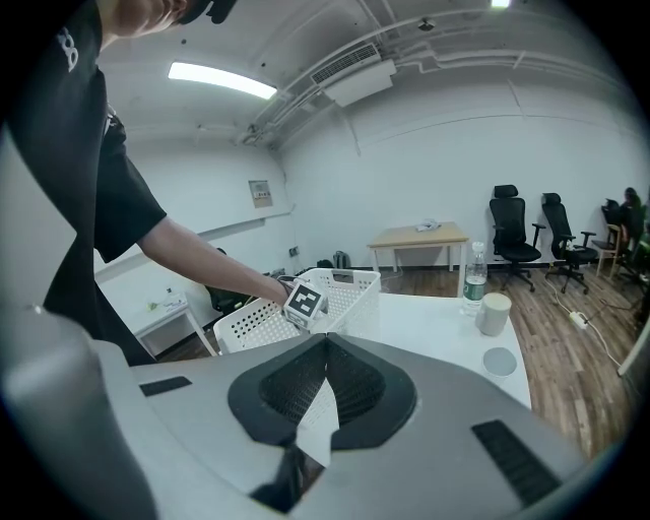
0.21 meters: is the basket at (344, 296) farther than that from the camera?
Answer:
Yes.
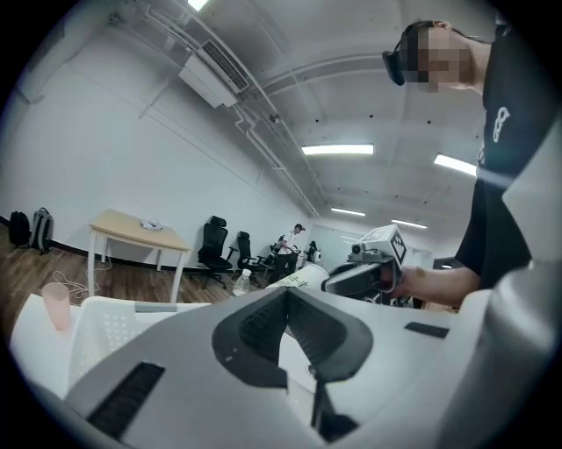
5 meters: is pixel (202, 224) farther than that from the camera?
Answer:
No.
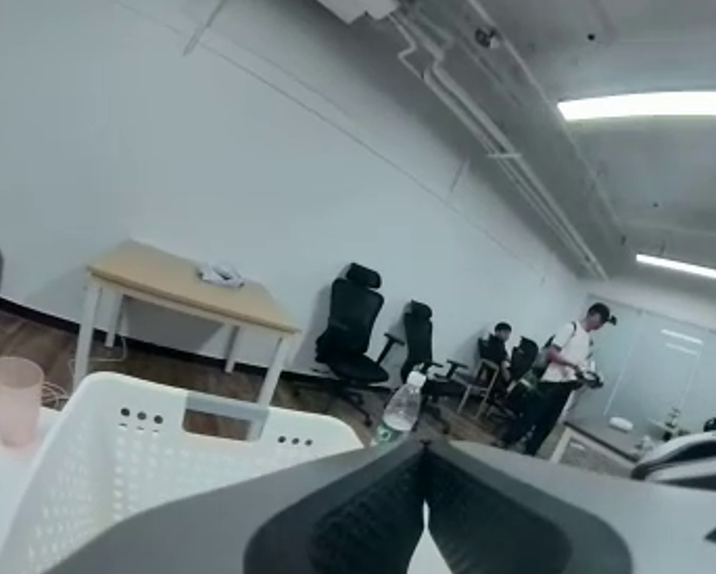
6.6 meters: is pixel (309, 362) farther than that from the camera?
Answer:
No.
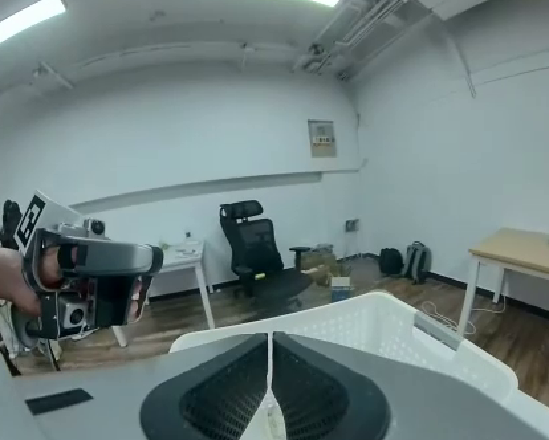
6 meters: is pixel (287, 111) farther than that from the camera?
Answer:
No.
